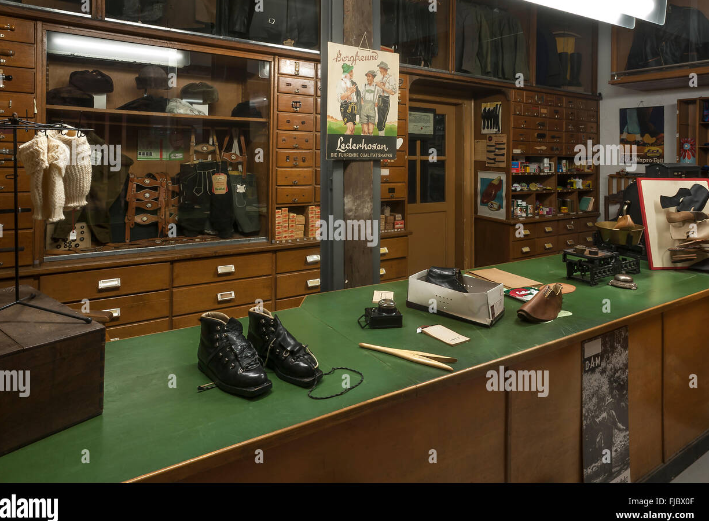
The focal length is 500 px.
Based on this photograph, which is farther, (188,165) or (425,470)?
(188,165)

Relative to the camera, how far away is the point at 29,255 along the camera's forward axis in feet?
9.95

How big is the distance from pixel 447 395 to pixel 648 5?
2233 mm

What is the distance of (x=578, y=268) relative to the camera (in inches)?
102

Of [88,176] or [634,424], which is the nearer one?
[88,176]

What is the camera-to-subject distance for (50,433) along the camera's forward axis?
3.68 feet

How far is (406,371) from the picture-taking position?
1.51 meters

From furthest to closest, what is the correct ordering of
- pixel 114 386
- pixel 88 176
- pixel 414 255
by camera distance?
1. pixel 414 255
2. pixel 88 176
3. pixel 114 386

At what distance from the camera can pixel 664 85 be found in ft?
18.9

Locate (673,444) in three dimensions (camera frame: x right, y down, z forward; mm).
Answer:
(1514, 872, 2387)

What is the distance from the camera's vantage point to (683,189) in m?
2.95

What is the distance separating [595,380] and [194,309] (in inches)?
107

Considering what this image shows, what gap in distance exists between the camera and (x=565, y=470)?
6.41ft

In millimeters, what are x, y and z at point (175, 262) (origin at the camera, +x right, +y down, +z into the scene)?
(-1299, 14, 3576)

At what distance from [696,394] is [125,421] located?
2.65 m

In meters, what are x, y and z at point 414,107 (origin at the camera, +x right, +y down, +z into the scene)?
(0.65, -1.65, 5.39)

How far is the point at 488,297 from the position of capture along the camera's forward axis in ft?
6.10

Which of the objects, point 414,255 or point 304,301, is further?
point 414,255

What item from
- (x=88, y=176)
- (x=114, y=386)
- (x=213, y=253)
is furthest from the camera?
(x=213, y=253)

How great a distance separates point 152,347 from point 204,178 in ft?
8.52

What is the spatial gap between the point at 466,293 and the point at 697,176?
7.34 feet

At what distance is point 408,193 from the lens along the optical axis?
5456 mm

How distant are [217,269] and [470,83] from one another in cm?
333
